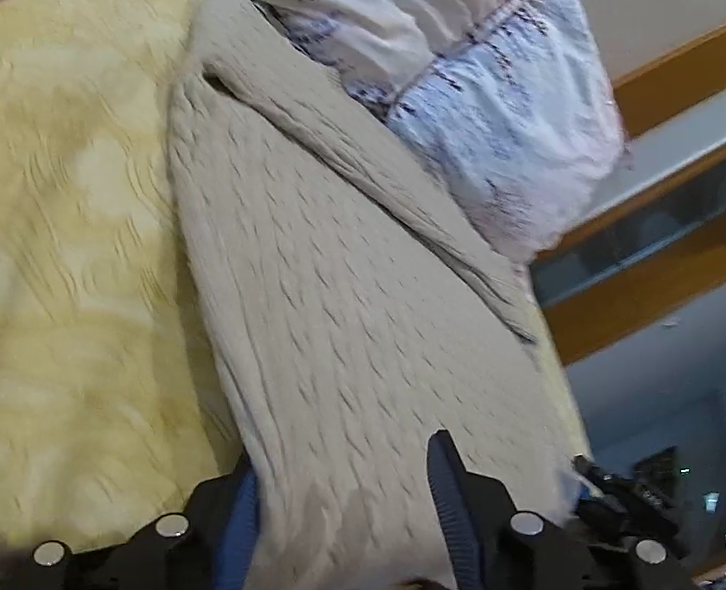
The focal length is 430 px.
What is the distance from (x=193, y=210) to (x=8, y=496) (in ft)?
0.34

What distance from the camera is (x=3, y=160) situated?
0.09m

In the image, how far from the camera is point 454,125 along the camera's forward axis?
0.49 m

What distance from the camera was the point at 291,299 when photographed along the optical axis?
0.16m

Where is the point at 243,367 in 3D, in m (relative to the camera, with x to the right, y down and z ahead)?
(-0.035, 0.021, 0.122)

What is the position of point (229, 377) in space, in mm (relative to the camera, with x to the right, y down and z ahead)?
(-38, 23, 116)

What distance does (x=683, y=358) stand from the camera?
2140 millimetres

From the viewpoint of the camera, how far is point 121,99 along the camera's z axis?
14.2 cm

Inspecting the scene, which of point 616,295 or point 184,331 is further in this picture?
point 616,295

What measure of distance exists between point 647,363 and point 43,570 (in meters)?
2.62

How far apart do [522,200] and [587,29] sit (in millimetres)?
303

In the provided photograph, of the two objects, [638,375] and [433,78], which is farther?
[638,375]

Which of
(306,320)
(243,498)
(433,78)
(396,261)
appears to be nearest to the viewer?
(243,498)

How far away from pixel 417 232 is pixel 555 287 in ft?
5.75

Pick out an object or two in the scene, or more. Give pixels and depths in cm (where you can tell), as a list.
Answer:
- beige cable-knit sweater [327,274]
- floral pillows [454,22]: 42.9 cm

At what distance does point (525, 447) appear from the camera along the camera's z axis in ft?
1.05

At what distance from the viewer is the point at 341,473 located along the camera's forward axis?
137 millimetres

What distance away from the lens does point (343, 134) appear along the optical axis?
315mm
